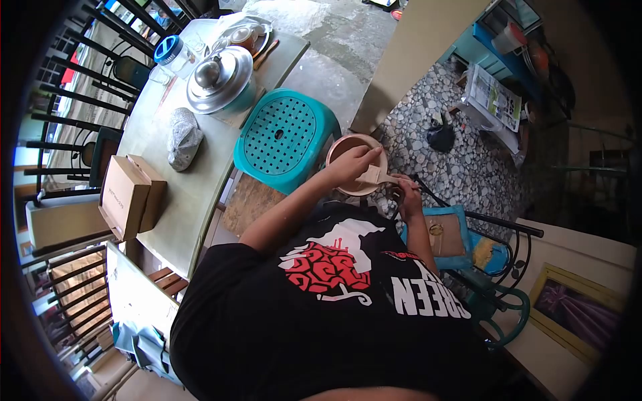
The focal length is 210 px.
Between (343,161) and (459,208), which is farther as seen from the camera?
(459,208)

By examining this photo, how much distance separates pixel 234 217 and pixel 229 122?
0.640 meters

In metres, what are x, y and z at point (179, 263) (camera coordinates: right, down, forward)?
(-0.674, 0.308, 0.713)

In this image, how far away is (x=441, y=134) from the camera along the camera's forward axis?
4.785ft

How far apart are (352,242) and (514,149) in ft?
6.107

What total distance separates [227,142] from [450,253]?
3.617 ft

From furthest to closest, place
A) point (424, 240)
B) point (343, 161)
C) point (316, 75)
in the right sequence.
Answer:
point (316, 75), point (424, 240), point (343, 161)

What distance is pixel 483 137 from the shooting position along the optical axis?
1.554m

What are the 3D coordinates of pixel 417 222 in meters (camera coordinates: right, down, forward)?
(0.228, 0.070, 0.490)

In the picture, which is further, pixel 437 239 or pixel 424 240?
pixel 437 239

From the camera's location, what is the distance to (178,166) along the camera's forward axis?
62.9cm

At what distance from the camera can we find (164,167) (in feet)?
2.198

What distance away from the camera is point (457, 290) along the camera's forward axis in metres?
1.588

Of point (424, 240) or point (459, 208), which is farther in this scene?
point (459, 208)

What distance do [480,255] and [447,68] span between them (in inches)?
70.73

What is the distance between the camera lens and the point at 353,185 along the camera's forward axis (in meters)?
0.563

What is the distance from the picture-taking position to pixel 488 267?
672 mm

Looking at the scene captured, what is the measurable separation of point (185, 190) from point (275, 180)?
0.436 m

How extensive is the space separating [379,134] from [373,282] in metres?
1.394

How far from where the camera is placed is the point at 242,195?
3.667ft

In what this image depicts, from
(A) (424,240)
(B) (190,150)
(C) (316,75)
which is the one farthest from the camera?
(C) (316,75)

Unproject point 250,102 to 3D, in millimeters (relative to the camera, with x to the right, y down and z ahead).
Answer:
(-278, -333, 644)

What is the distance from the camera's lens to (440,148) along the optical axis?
59.51 inches
